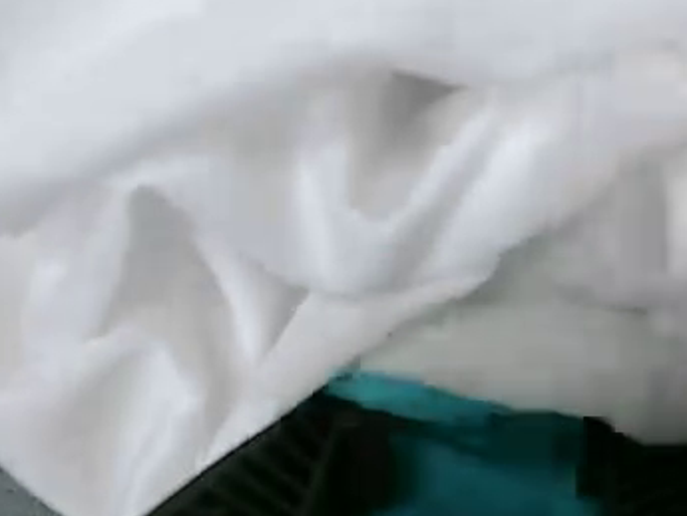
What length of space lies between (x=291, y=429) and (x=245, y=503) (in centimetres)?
1.7

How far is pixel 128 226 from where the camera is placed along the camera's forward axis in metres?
0.135

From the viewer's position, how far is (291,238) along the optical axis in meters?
0.132

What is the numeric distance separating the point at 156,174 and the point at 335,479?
49 mm

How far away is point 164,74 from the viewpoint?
12.3 cm

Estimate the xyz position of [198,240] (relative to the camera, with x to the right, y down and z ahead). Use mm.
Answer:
(-22, -3, 139)

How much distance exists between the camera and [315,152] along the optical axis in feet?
0.420

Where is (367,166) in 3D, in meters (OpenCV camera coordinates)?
(0.003, -0.013, 0.127)

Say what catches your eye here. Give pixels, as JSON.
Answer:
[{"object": "white shirt", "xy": [457, 28]}]

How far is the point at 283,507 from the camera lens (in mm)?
115

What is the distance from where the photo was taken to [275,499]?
0.384 feet

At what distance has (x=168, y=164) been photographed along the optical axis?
0.130 meters

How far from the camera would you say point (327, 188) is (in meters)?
0.128
